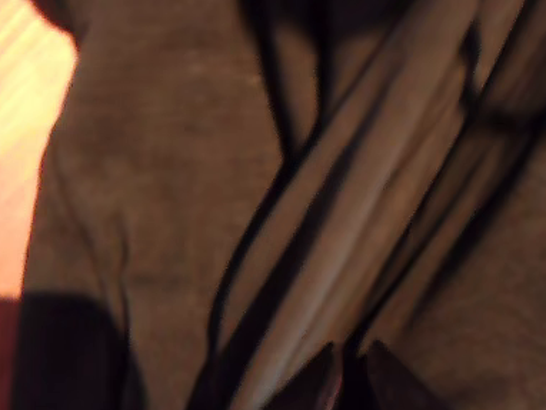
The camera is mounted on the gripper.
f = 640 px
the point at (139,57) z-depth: 119mm.
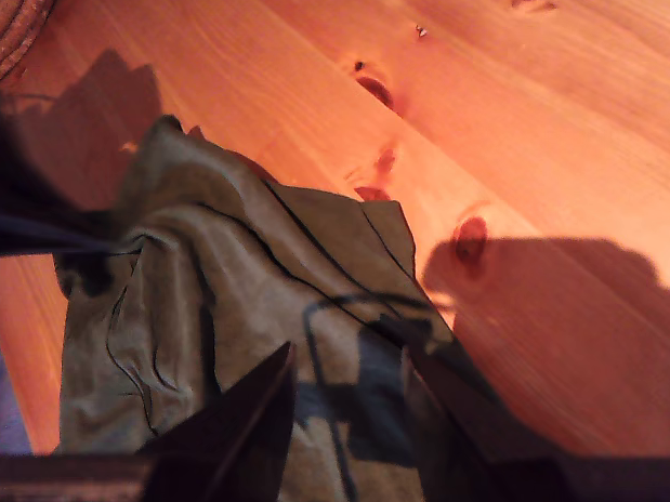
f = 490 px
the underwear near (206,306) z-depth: 281mm.
